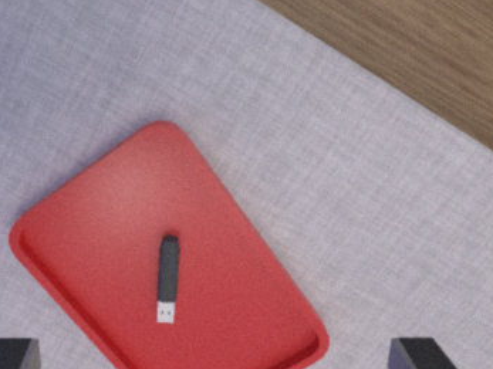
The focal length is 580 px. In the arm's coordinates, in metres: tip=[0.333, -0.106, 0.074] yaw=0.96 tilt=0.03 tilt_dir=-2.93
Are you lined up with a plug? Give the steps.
Plug: pixel (168, 277)
Spot straight below the gripper: (203, 193)
Gap right in the picture ≈ -0.016 m
Gap up in the picture ≈ -0.039 m
Picture right, in the arm's axes = (cos(yaw), sin(yaw)) = (cos(0.96), sin(0.96)) = (0.574, 0.819)
Picture up, in the arm's axes = (-sin(yaw), cos(yaw)) = (-0.819, 0.574)
Move = gap right * picture right + gap up * picture up = -0.016 * (0.574, 0.819) + (-0.039) * (-0.819, 0.574) = (0.023, -0.035) m
New position = tip + move = (0.333, -0.106) + (0.023, -0.035) = (0.356, -0.141) m
Distance to move = sqrt(0.023^2 + (-0.035)^2) = 0.042 m
Lined up (within 0.02 m)? 0.042 >= 0.02, so no
